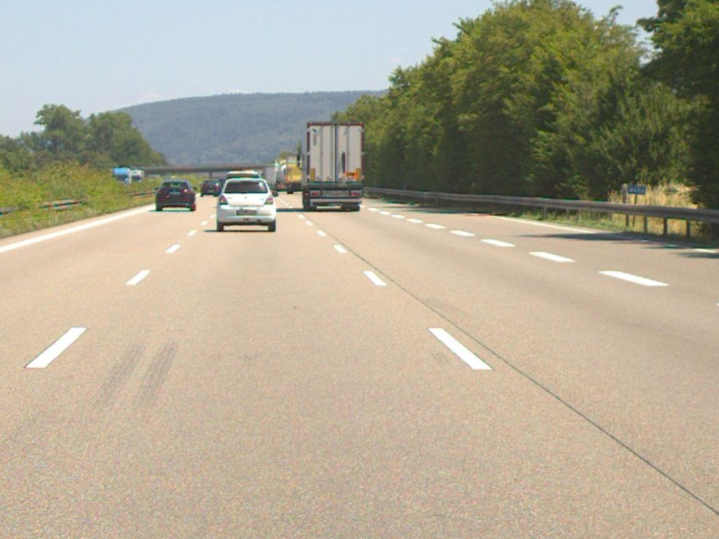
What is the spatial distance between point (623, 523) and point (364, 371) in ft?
32.4

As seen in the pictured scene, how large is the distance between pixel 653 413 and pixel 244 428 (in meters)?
2.94

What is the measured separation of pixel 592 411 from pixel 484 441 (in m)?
2.14

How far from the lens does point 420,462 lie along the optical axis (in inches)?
607

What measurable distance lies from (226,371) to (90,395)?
2.58 metres

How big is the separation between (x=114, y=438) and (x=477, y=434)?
2156mm

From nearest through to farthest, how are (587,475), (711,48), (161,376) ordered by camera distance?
1. (587,475)
2. (161,376)
3. (711,48)

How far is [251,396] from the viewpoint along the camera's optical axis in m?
19.9

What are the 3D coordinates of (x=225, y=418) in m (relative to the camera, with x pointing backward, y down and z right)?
(-17.98, 0.93, -0.84)

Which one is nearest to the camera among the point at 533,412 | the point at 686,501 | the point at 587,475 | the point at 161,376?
the point at 686,501

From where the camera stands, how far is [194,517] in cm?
1283

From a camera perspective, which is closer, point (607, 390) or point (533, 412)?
point (533, 412)

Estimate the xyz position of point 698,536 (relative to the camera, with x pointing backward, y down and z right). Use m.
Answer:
(-12.32, 1.13, 1.45)

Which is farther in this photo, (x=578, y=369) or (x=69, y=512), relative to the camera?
(x=578, y=369)

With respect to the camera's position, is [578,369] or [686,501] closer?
[686,501]

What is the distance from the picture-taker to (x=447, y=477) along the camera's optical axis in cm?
1460

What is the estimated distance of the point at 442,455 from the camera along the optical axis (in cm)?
1576

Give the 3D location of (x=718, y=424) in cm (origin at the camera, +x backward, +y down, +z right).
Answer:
(-1797, 96, 224)

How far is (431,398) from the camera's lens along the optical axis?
19.8 metres

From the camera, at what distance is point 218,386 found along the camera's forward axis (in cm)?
2082

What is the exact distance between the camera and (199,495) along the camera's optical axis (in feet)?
45.2

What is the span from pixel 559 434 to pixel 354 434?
1.21 metres

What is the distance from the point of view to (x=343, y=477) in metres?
14.5
